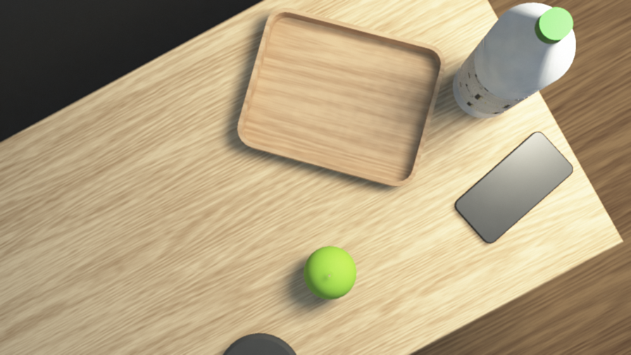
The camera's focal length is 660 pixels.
Query: What's the front-to-back distance from the bottle at 515,59 to the tray at 341,96, relative to the camera in inches?
Result: 10.3 inches
Query: what is distance of the phone at 513,187 to the camera
Measure in inches.
Result: 35.4 inches
Query: Checking: how far is point 346,139 from my camera right now in inches?
Result: 36.1 inches
Query: Could you estimate how far point 573,142 is from the camera in inches?
Result: 59.9 inches
Query: Is point 464,97 less than 20 inches out from the lens? Answer yes or no.
Result: no
Query: How far back from the lens is point 32,162 in inches?
Result: 37.0 inches
Query: For this image, determine the depth of point 545,89. Measure in inches.
Result: 60.3 inches
Query: How far into the scene is point 598,77, counting from the camera in inches?
Result: 60.1 inches
